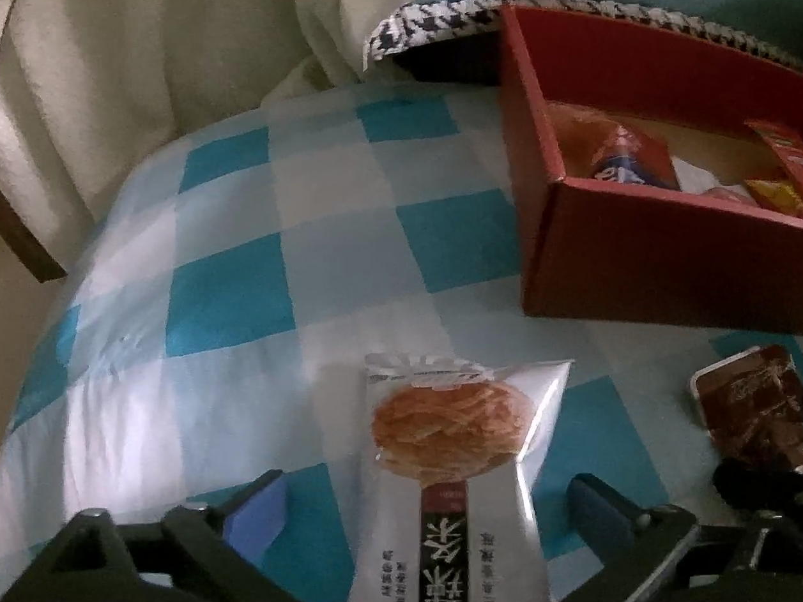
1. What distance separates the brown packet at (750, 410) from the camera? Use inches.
5.9 in
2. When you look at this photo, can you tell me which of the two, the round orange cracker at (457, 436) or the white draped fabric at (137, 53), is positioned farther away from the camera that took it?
the white draped fabric
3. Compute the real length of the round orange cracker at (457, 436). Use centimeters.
4.9 cm
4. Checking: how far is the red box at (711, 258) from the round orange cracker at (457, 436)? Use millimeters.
114 mm
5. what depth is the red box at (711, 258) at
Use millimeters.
150 mm
